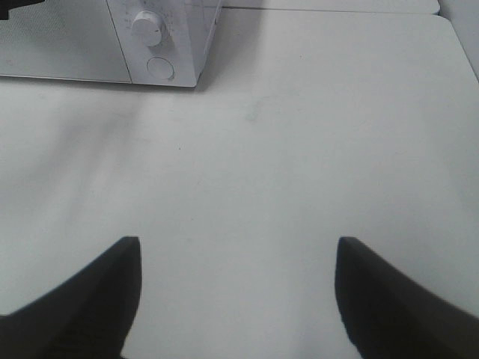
Q: Does the round button near <162, 70> have a width larger than 8.7 cm? Reply YES or NO.
A: NO
Q: Could you tell me how far apart the round button near <162, 70> and the microwave near <127, 41> really are (cm)? Digits only.
A: 5.5
